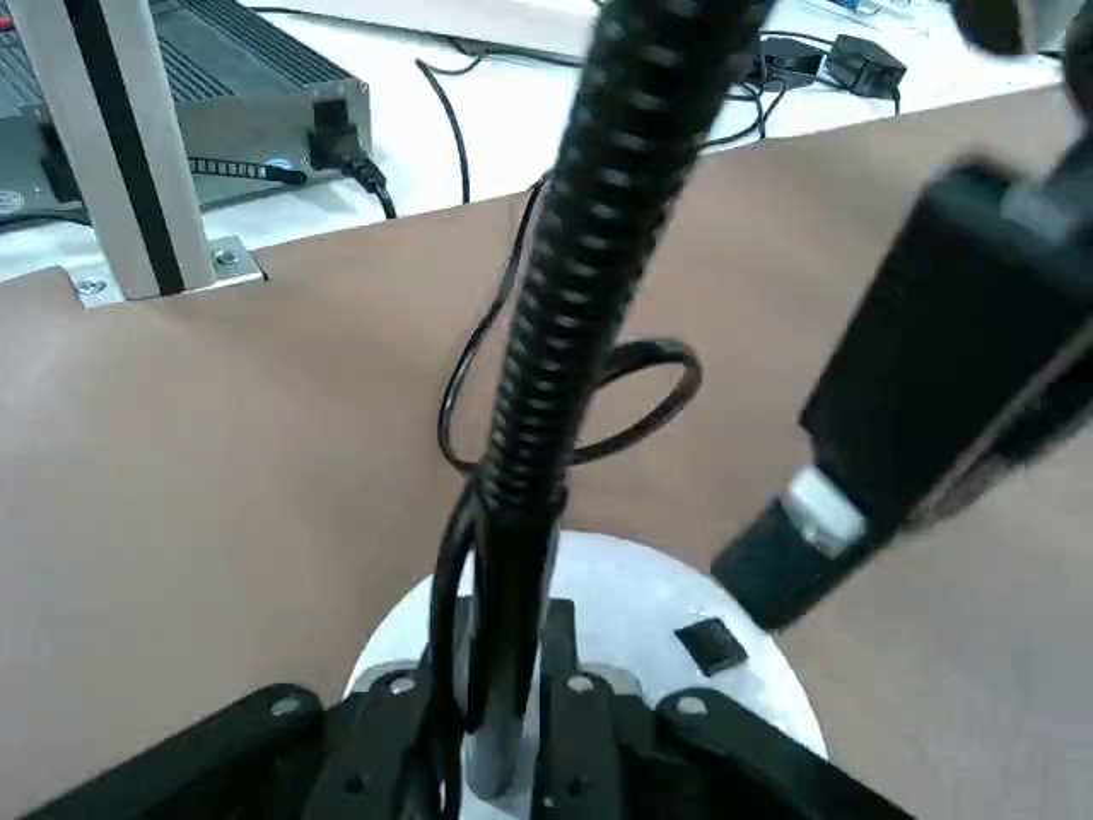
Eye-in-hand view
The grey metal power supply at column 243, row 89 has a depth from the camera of 14.8 in.
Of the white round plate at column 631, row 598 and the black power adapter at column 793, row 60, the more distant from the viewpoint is the black power adapter.
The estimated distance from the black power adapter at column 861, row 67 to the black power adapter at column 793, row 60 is 2.9 in.
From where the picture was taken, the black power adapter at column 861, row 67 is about 28.7 in away.
